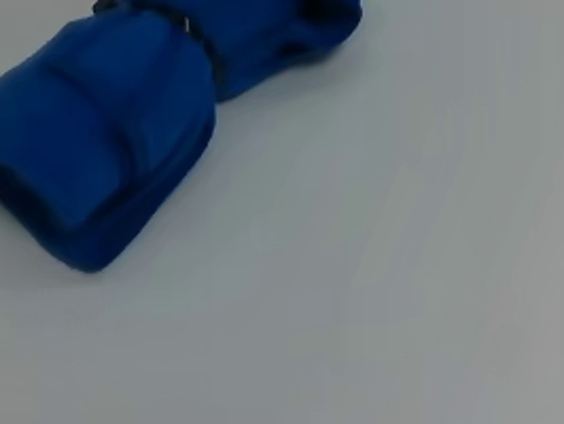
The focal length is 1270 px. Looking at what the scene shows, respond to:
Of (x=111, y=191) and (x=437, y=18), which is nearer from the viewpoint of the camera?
(x=111, y=191)

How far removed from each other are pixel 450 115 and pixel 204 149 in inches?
3.43

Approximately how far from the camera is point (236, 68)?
0.416m

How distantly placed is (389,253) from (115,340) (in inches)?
3.54

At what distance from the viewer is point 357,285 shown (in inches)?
15.86

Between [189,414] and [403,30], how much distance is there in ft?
0.524

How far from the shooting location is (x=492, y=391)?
0.383 meters

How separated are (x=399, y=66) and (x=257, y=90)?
0.051 meters

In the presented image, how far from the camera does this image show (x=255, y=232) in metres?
0.414

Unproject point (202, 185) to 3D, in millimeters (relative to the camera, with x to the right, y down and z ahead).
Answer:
(-26, -9, 424)

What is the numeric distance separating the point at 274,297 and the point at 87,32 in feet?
0.331

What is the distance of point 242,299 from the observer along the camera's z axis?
402 mm

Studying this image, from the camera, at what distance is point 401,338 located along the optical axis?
393mm

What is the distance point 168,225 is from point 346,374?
7.7 centimetres

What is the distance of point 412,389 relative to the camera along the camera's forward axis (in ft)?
1.261

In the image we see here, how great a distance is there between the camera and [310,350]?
0.392 m

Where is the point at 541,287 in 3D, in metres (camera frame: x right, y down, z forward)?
(0.081, 0.023, 0.399)

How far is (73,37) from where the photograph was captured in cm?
39.1

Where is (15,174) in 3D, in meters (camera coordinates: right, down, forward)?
(-0.078, -0.011, 0.373)
